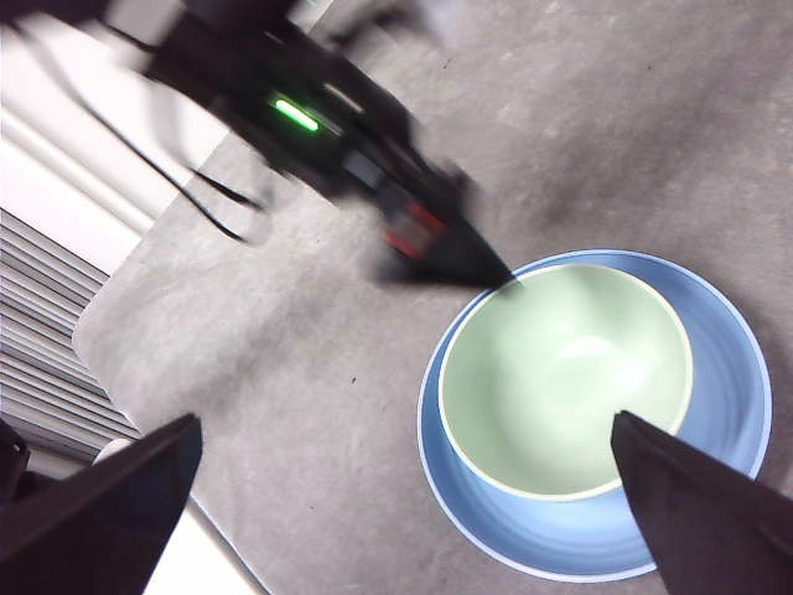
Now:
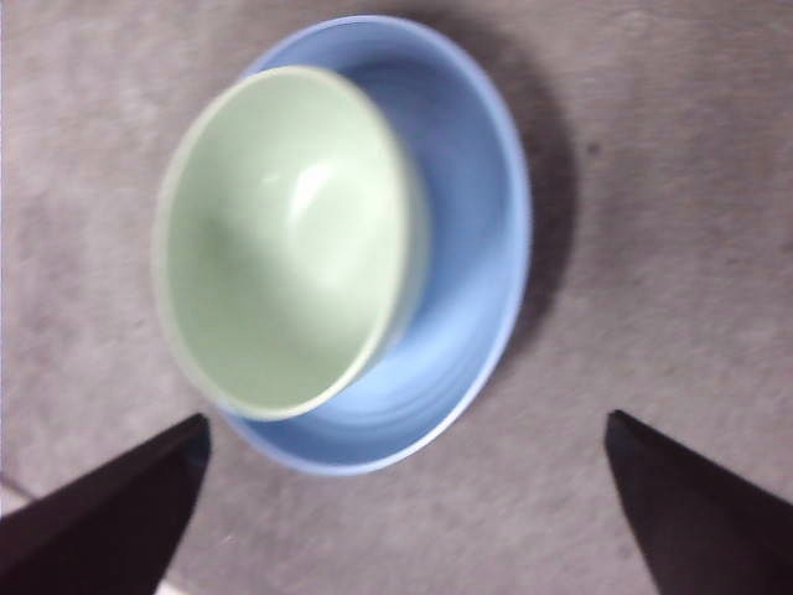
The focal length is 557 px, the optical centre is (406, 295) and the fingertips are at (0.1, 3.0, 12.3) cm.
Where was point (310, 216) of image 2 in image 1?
[564, 371]
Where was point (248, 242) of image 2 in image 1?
[507, 366]
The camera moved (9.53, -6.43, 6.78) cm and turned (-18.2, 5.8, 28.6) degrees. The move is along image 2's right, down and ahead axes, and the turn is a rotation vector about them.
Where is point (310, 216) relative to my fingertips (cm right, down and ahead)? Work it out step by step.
Match in image 1: (564, 371)
Lens distortion: small
With the camera's turn undone = (564, 371) rotated by (18.2, -5.8, -28.6) degrees = (483, 128)
Parallax in x = 483 - 310 = 173 px
Pixels from centre = 483 - 406 = 77 px
Depth = (focal length × move right - pixels from centre × move ahead) / parallax = (557 × 9.53 - 77 × 6.78) / 173 = (5308.21 - 522.06) / 173 = 4786.15 / 173 = 27.7 cm
Right of the camera = (x - centre x) × depth / focal length = (310 - 406) × 27.7 / 557 = -4.8 cm
Down from the camera = (y - centre y) × depth / focal length = (216 - 295) × 27.7 / 557 = -3.9 cm
From the fingertips = (right, down, depth) - fingertips = (-4.8, -3.9, 27.7) - (0.1, 3.0, 12.3) = (-4.9, -6.9, 15.4) cm
Would the fingertips close on that exact spot? no
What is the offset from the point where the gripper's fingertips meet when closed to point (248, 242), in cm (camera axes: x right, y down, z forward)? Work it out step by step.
Match in image 1: (507, 366)
Lens distortion: small
With the camera's turn undone = (507, 366) rotated by (18.2, -5.8, -28.6) degrees = (431, 151)
Parallax in x = 431 - 248 = 183 px
Pixels from centre = 431 - 406 = 25 px
Depth = (focal length × move right - pixels from centre × move ahead) / parallax = (557 × 9.53 - 25 × 6.78) / 183 = (5308.21 - 169.5) / 183 = 5138.71 / 183 = 28.1 cm
Right of the camera = (x - centre x) × depth / focal length = (248 - 406) × 28.1 / 557 = -8.0 cm
Down from the camera = (y - centre y) × depth / focal length = (242 - 295) × 28.1 / 557 = -2.7 cm
From the fingertips = (right, down, depth) - fingertips = (-8.0, -2.7, 28.1) - (0.1, 3.0, 12.3) = (-8.1, -5.7, 15.8) cm
Would the fingertips close on that exact spot? no
